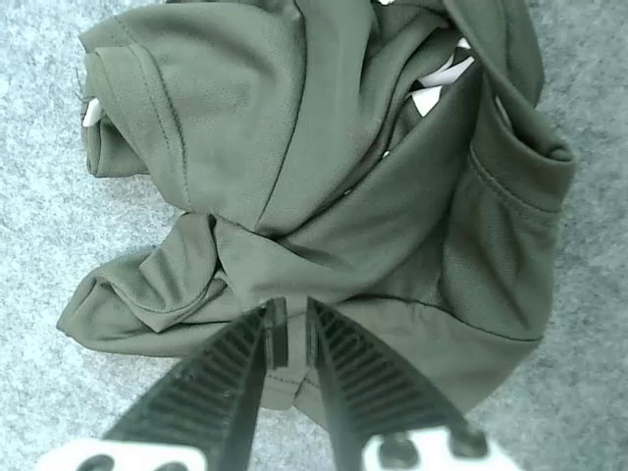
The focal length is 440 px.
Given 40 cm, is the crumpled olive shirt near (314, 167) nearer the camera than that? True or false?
True.
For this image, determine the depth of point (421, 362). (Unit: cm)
19.3 cm.
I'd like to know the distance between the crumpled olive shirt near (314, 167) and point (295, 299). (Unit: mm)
55 mm.
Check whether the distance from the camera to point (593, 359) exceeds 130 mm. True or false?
True.
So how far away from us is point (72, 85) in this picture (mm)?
198 mm.
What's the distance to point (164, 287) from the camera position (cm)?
19.1 cm.
